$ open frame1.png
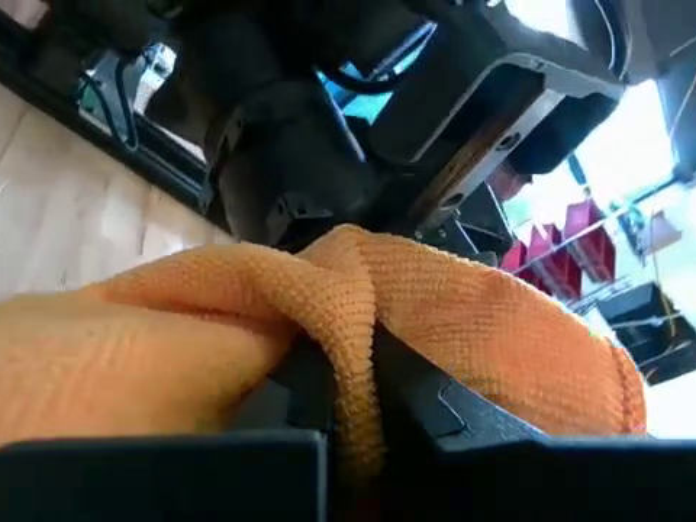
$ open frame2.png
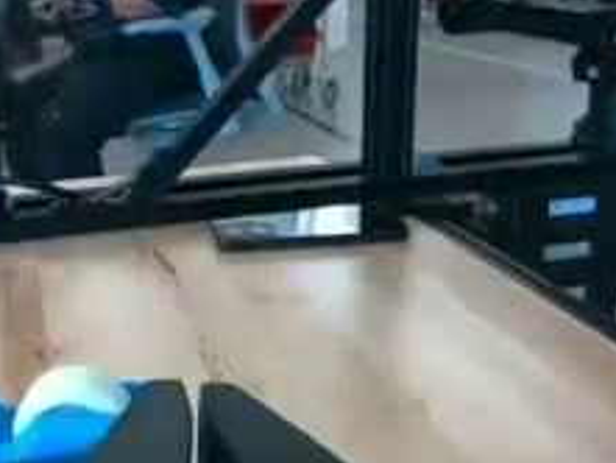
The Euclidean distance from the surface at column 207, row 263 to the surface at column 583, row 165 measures 40 centimeters.
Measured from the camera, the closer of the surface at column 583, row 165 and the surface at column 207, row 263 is the surface at column 207, row 263.
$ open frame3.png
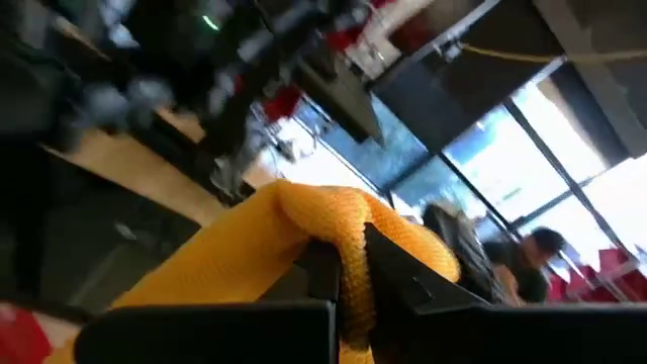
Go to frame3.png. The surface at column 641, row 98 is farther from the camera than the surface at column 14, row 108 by 259 centimeters.
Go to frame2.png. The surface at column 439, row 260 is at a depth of 68 centimeters.
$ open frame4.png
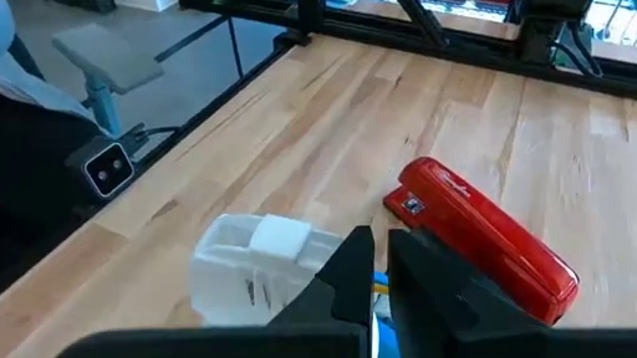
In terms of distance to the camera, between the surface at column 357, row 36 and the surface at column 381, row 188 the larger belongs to the surface at column 357, row 36.
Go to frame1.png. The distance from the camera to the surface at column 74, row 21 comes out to 38 centimeters.
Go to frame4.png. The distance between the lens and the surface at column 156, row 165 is 46 centimeters.
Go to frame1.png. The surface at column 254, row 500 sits 3 centimeters from the camera.
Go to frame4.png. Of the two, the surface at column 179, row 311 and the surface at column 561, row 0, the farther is the surface at column 561, row 0.
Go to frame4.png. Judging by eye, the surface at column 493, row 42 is 62 centimeters from the camera.
